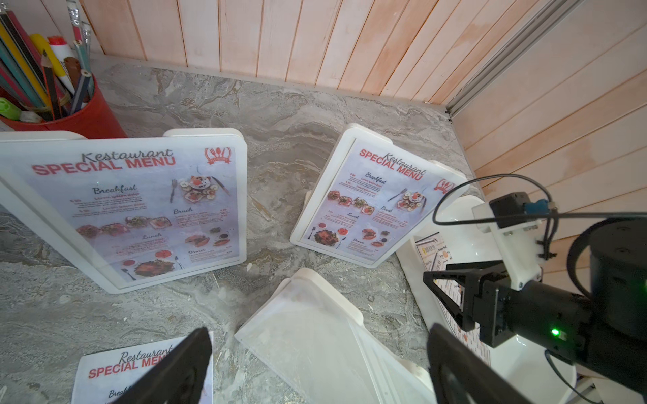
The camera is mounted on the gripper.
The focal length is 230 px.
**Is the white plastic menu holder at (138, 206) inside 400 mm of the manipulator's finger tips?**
yes

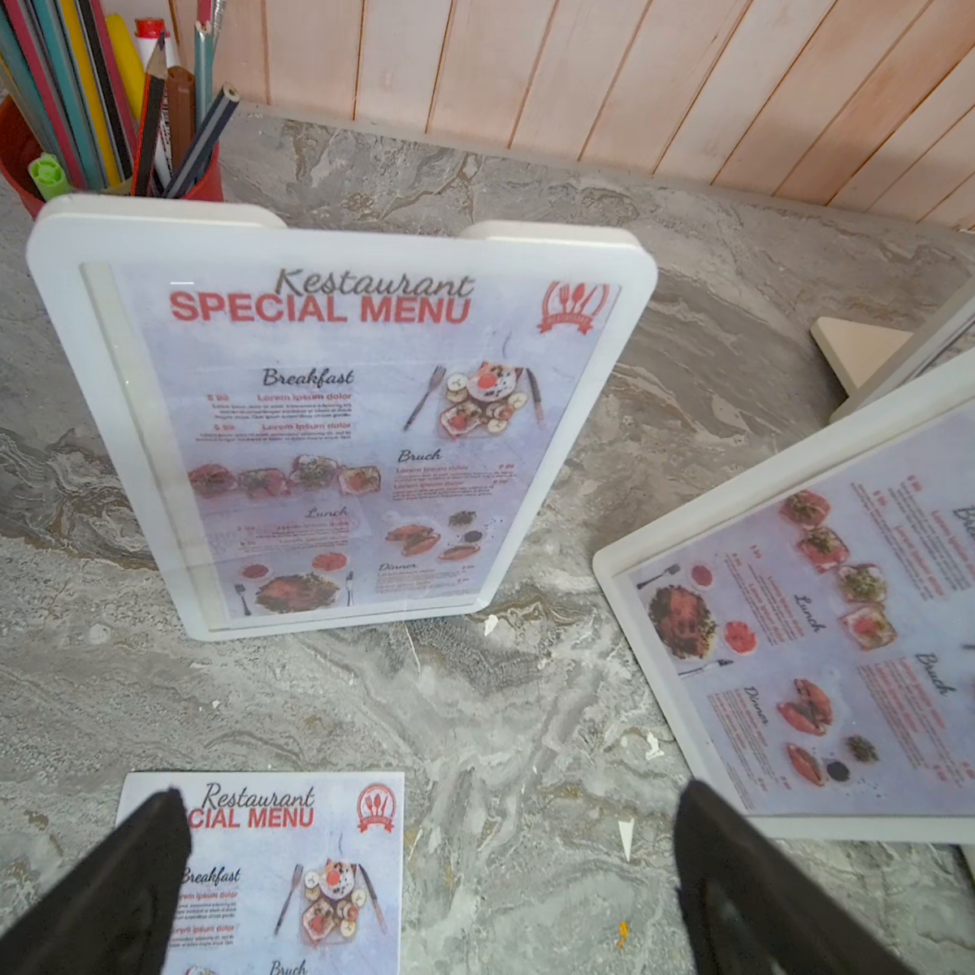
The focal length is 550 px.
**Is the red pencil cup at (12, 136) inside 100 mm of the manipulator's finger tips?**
no

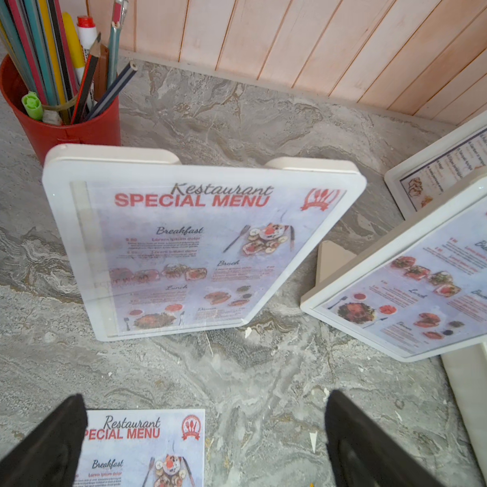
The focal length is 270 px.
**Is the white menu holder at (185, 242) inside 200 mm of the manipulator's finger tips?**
yes

